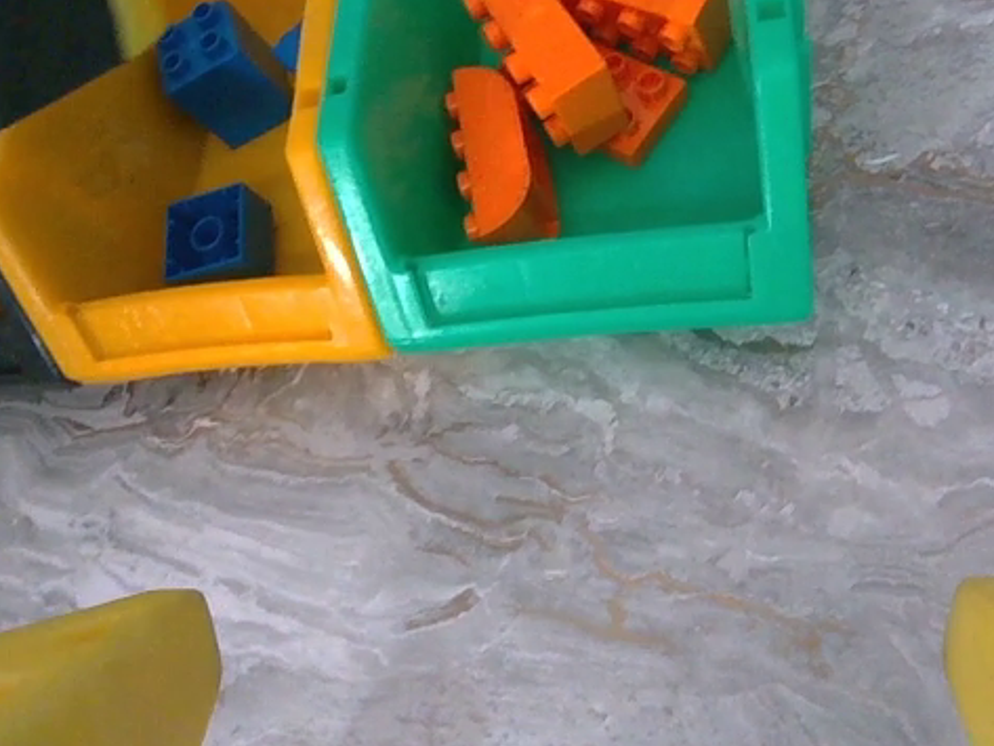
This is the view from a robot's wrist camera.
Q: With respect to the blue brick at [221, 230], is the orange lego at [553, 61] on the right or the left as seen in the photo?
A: Right.
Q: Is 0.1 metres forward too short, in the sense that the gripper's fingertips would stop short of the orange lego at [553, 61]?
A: Yes.
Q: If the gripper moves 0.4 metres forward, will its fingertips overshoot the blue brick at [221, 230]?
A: Yes.
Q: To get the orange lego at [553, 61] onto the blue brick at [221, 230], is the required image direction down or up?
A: Down.
